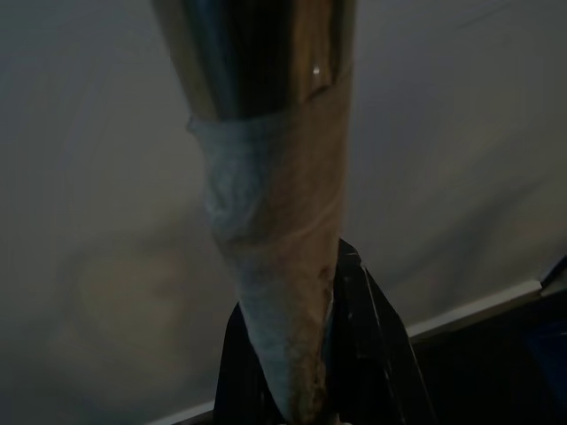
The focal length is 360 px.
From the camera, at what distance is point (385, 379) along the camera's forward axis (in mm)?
62

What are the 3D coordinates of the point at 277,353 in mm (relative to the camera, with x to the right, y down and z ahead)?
(-1, 24, 61)

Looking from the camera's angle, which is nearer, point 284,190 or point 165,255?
point 284,190

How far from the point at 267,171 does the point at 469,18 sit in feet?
0.690

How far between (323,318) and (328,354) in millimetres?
11

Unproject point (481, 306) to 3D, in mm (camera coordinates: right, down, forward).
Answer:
(388, 179, 696)

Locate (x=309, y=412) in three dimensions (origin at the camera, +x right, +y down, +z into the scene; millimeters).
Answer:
(5, 37, 66)

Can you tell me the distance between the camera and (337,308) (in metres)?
0.074

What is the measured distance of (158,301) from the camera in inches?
12.46

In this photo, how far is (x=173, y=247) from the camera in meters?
0.267

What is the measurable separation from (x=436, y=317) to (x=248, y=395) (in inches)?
27.83

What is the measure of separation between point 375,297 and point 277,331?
0.025 meters

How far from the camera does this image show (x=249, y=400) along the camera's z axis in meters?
0.062

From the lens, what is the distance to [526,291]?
69.8 cm

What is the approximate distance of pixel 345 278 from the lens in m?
0.076

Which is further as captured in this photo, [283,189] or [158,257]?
[158,257]

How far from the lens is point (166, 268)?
28.4cm

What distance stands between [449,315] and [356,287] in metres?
0.706

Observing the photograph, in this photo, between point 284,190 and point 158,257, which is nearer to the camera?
point 284,190

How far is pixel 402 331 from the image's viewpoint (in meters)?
0.070
